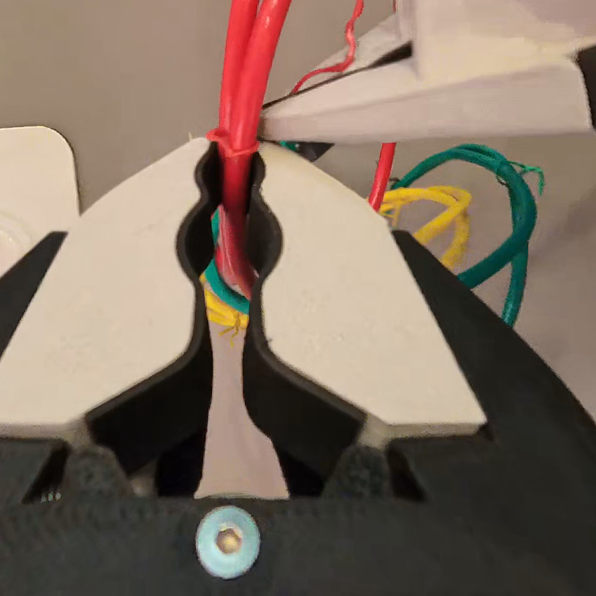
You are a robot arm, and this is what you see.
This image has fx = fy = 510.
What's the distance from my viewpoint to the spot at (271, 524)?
about 5.7 centimeters
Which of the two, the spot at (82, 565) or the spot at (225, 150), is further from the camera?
the spot at (225, 150)
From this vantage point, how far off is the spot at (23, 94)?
about 37.4 centimeters
